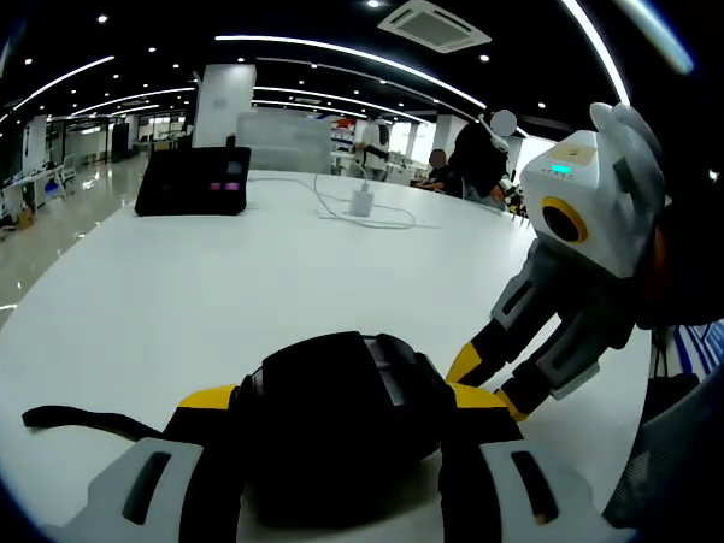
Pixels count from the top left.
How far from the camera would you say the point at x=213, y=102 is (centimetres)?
Approximately 342.8 centimetres.
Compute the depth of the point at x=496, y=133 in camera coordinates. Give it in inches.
About 50.1 inches from the camera.
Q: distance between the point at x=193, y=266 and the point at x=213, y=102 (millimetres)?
I'd say 5192 millimetres.
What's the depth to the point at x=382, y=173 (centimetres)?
It's 293.8 centimetres away.
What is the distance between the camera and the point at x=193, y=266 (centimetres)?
25.2 centimetres or so.
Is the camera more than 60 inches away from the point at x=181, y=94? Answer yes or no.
Yes.
